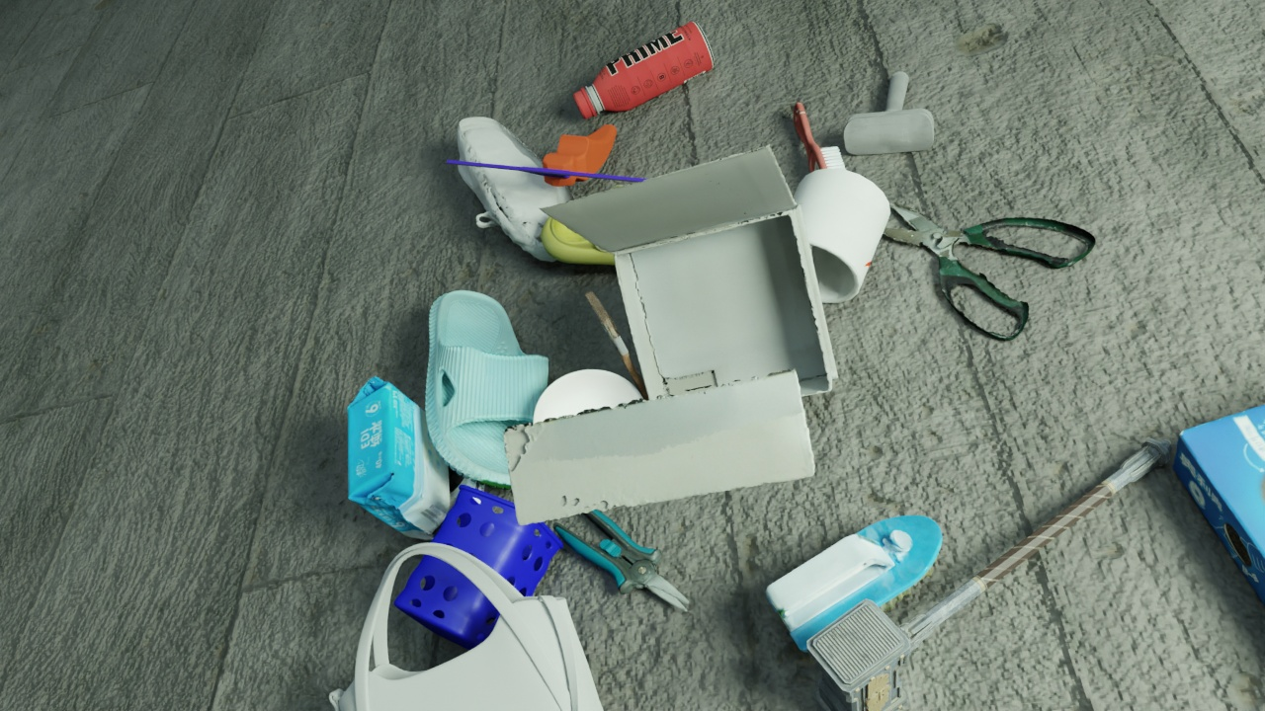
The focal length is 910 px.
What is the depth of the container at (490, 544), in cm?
76.9
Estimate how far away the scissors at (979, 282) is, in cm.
84.2
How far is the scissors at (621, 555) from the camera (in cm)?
76.9
